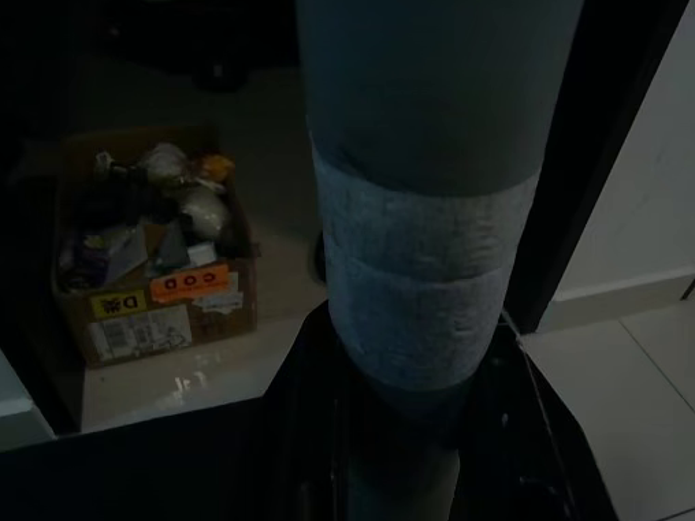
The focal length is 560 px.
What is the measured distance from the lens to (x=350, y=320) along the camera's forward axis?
71 millimetres

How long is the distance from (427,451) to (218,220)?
0.937 meters

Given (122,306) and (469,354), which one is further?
(122,306)

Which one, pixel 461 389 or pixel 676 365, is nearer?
pixel 461 389

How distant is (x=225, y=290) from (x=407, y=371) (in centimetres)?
85.0

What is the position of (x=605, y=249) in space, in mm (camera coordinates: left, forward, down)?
(-434, 917, -18)

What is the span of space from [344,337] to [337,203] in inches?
0.84

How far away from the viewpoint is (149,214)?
937 mm

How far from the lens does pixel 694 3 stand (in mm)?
635

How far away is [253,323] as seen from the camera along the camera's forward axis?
0.974m

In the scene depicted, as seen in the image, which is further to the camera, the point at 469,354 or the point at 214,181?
the point at 214,181

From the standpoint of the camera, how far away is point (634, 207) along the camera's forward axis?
0.863 meters

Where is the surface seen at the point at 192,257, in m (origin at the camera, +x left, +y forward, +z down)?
(0.257, 0.936, -0.005)

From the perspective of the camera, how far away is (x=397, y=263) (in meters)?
0.061

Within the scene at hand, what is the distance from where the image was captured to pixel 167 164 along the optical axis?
1.030 metres

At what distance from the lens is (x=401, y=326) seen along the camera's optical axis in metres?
0.066

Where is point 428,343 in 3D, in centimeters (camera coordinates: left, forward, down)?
(-1.0, 6.7, 1.0)

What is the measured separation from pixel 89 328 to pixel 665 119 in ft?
2.938

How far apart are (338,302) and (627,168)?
2.793 ft

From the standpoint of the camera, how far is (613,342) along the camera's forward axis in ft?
3.319
